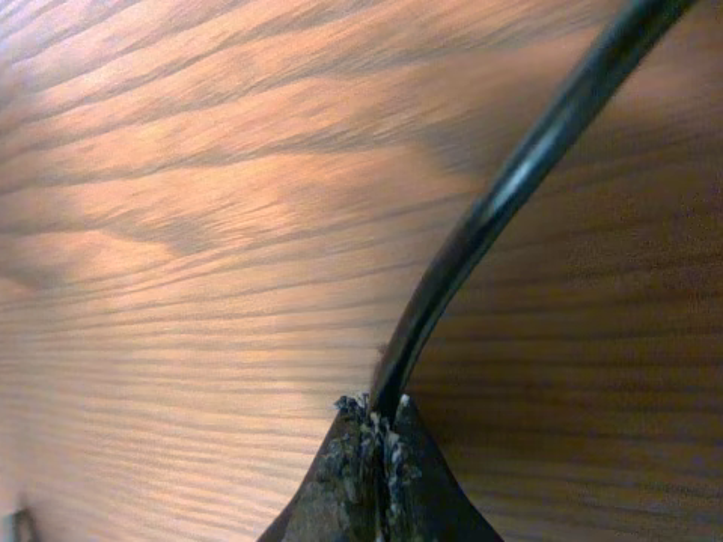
From where this photo was taken, how far away is pixel (195, 377)?

Approximately 13 centimeters.

dist pixel (464, 449) to pixel (195, 377)?

Approximately 8 centimeters.

How far does the camera sit from pixel (173, 285)?

Approximately 13 centimeters.

Do you think pixel (464, 449) or pixel (259, 377) is closer to the camera?

Pixel (464, 449).

